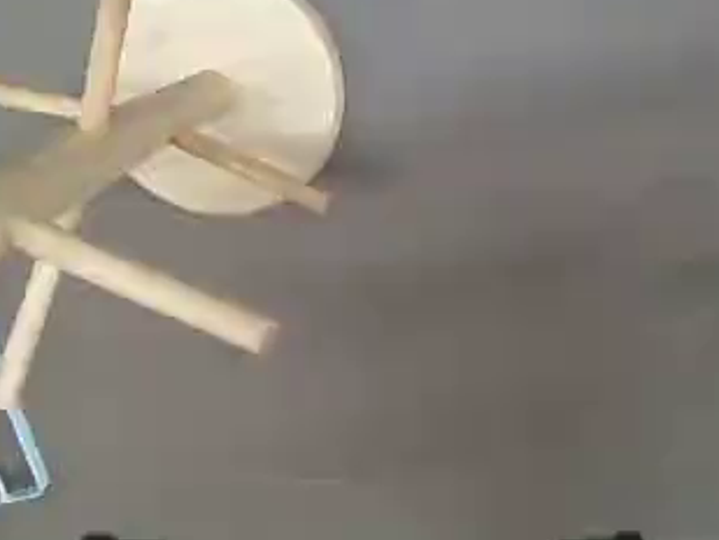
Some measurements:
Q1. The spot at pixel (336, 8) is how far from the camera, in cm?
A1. 52.9

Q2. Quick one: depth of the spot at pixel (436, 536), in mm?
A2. 639

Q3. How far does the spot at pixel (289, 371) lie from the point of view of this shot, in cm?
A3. 60.4

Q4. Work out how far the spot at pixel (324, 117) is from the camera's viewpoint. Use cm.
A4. 53.9

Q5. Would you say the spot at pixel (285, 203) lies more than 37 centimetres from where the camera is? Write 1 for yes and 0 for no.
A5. 1

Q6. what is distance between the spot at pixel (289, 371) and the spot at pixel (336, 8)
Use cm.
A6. 23.5

